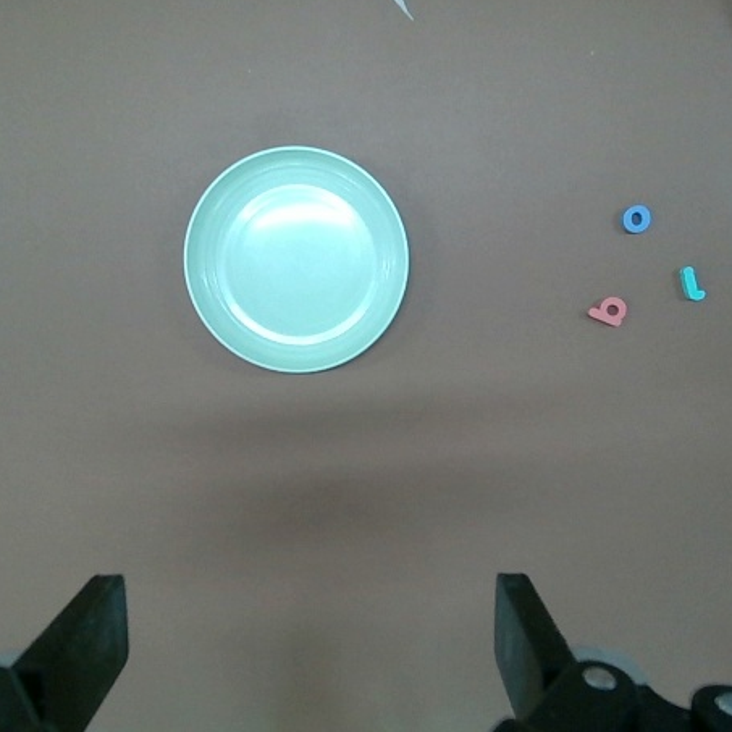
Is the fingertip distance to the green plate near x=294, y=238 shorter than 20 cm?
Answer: No.
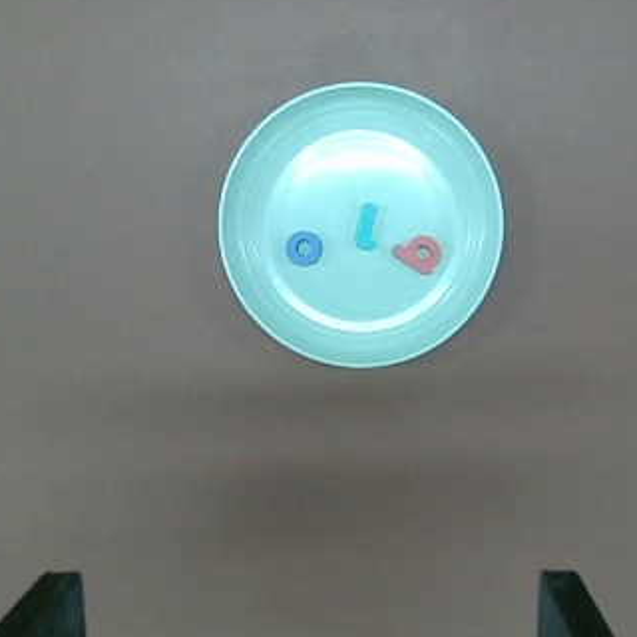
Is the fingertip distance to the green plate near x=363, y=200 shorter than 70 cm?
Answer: Yes.
